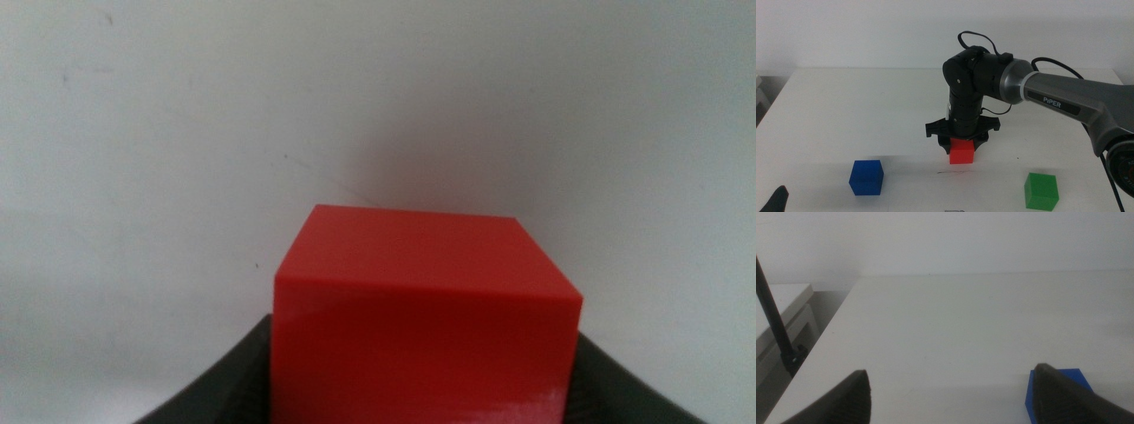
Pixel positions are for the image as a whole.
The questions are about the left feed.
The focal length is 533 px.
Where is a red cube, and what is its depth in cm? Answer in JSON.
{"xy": [413, 312], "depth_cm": 9.0}
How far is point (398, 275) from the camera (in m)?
0.094
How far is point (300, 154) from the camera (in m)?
0.145
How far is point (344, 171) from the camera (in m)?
0.146
